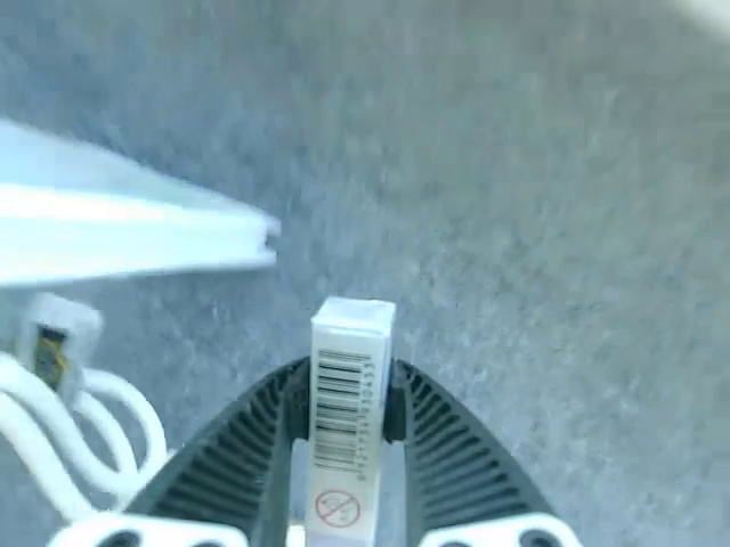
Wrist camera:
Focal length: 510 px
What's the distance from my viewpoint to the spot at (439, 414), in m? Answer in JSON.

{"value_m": 0.106}

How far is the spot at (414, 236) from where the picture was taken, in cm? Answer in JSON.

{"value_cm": 28.4}

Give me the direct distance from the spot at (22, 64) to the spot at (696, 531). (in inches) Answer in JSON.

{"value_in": 17.4}

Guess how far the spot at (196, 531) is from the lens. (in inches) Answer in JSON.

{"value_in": 2.8}

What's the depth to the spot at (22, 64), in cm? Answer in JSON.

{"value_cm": 29.5}

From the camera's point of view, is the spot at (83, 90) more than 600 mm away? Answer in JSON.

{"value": false}

